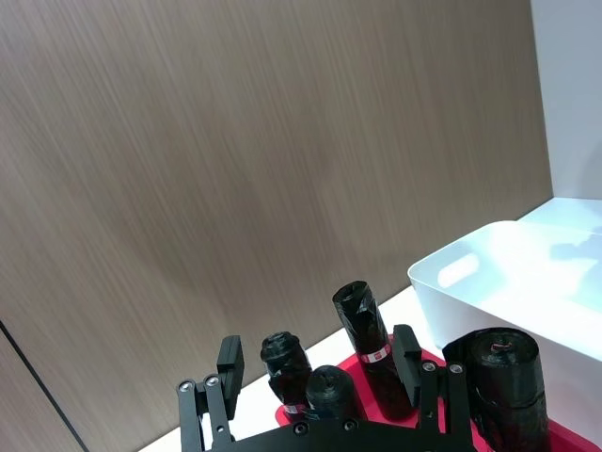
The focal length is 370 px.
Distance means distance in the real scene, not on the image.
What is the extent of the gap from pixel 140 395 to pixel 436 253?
45.9cm

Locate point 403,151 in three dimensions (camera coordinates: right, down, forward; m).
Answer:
(0.175, -0.124, 0.651)

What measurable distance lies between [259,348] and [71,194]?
0.343 metres

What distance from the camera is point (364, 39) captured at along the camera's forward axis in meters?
0.590

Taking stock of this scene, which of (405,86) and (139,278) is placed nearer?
(139,278)

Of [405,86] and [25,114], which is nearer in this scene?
[25,114]

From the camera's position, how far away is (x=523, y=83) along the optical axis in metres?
0.755

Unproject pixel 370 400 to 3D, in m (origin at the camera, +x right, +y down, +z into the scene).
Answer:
(0.082, 0.221, 0.455)

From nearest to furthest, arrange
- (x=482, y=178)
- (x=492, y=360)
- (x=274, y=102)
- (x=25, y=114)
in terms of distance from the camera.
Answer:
(x=492, y=360)
(x=25, y=114)
(x=274, y=102)
(x=482, y=178)

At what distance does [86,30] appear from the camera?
1.415 feet

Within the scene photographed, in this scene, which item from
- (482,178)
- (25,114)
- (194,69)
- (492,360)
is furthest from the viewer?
(482,178)

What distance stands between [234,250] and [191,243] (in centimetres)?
6.3

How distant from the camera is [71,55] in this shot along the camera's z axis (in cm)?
42.8

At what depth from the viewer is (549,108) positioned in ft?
2.533

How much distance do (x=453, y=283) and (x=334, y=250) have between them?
0.626ft

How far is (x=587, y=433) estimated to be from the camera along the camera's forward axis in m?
0.337

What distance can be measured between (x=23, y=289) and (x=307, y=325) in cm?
39.3

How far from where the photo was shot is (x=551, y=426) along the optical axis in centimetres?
30.2

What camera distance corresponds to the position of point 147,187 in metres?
0.483

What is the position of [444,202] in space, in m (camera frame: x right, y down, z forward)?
(0.270, -0.036, 0.709)

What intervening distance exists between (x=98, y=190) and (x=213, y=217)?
0.485 feet

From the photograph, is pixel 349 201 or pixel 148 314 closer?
pixel 148 314

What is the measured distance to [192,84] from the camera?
49.0cm
